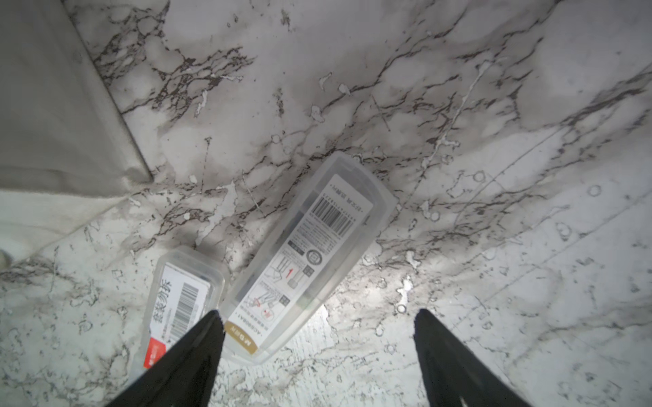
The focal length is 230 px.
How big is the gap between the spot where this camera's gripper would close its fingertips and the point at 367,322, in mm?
60

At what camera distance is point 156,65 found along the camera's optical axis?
0.14 m

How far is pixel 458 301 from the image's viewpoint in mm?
132

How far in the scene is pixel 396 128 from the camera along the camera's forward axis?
122mm

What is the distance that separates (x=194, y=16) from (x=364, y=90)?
0.339ft

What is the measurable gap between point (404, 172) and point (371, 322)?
0.09 m

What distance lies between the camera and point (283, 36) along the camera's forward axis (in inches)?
4.84

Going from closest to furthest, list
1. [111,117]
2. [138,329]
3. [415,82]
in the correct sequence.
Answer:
[415,82] → [111,117] → [138,329]

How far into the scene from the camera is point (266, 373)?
15.9 centimetres

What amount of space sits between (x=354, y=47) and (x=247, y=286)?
0.14 m

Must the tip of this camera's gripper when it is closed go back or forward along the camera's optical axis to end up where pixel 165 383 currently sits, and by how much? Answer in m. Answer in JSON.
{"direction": "back", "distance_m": 0.032}

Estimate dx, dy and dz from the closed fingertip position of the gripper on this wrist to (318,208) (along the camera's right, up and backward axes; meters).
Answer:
(0.000, 0.046, -0.021)

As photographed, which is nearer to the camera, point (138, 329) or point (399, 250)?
point (399, 250)

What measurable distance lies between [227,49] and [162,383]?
0.465 feet

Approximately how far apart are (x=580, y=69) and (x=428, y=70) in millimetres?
68

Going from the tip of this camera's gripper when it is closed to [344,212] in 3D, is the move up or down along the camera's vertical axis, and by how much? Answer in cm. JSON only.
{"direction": "up", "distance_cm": 4.4}

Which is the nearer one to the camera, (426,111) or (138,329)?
(426,111)

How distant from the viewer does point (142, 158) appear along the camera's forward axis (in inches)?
5.75

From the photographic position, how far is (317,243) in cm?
11.9

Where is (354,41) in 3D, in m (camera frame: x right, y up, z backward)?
(0.019, 0.076, -0.119)

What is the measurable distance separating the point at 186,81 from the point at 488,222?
186 mm

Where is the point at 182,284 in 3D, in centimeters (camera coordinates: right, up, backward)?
(-8.0, -4.8, -13.6)

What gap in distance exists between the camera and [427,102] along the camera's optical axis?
0.12 m

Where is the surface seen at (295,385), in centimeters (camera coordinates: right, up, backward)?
(-1.5, -12.0, -15.7)

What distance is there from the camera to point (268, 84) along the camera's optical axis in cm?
12.8

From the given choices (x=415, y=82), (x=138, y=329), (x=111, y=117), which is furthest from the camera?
(x=138, y=329)
